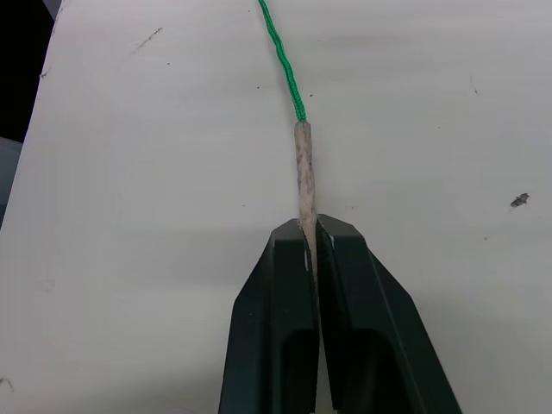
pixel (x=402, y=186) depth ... 10.3 cm
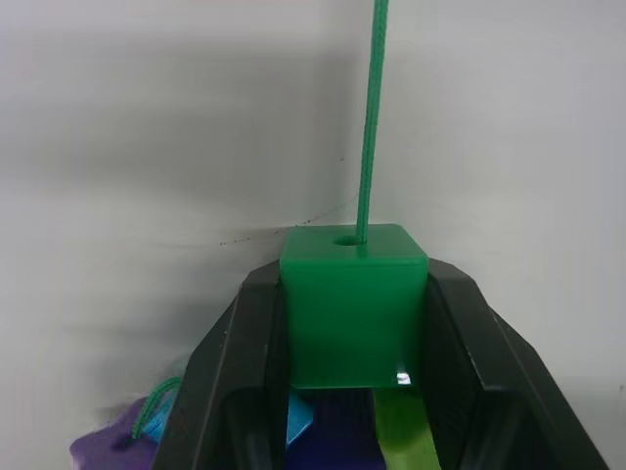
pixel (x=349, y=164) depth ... 9.1 cm
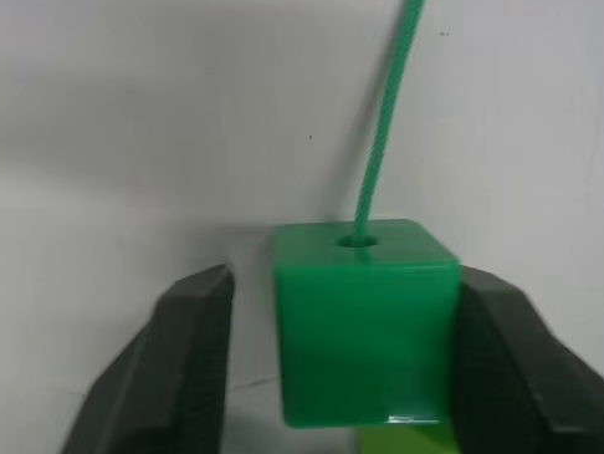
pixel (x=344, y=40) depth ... 8.9 cm
